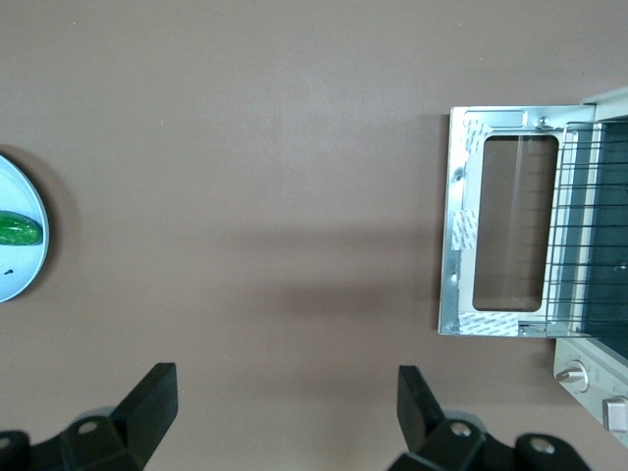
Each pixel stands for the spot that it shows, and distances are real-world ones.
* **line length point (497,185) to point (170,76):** 0.450 m
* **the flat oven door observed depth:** 0.474 m
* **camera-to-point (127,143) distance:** 0.502 m
